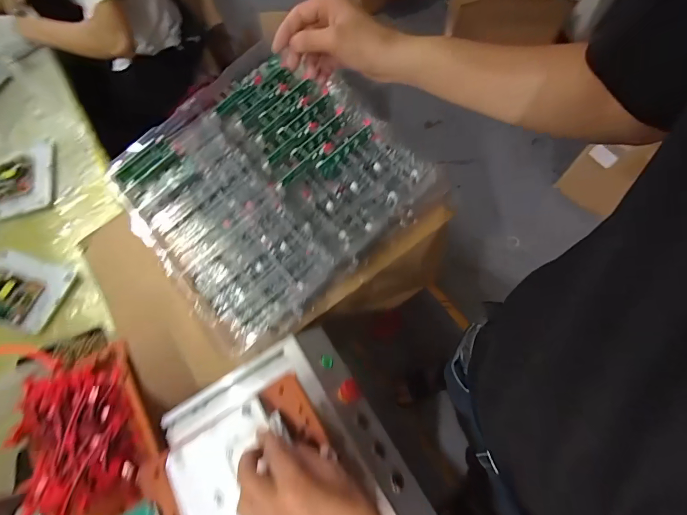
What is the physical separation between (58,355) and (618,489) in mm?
749

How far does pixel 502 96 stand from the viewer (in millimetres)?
389

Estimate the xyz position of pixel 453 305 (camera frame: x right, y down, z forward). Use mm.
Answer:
(435, 189, 1440)

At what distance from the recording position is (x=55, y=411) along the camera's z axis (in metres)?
0.448

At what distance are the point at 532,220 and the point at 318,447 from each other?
1432 millimetres

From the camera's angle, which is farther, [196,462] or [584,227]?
[584,227]

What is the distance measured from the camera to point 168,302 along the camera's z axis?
0.681 meters

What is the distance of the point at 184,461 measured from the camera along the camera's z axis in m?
0.401

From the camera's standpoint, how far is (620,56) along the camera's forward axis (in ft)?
5.652

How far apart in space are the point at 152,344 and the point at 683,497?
2.308ft

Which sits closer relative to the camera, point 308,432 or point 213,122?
point 308,432

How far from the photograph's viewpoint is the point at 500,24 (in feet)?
5.135

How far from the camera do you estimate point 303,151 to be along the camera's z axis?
539 mm

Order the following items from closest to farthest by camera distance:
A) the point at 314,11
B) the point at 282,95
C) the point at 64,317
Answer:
1. the point at 314,11
2. the point at 282,95
3. the point at 64,317

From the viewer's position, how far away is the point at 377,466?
0.452m

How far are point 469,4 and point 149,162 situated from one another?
1.527m

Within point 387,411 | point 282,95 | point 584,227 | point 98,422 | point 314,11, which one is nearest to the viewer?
point 314,11

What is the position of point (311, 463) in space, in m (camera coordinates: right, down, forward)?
(-0.032, 0.203, 0.360)

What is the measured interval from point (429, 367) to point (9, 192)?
1.359 m

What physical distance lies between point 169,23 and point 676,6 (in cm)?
200.7

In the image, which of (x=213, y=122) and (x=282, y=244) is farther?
(x=213, y=122)

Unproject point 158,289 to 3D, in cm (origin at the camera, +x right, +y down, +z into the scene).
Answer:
(-35.1, 6.0, 69.1)

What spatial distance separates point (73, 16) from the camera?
1197mm
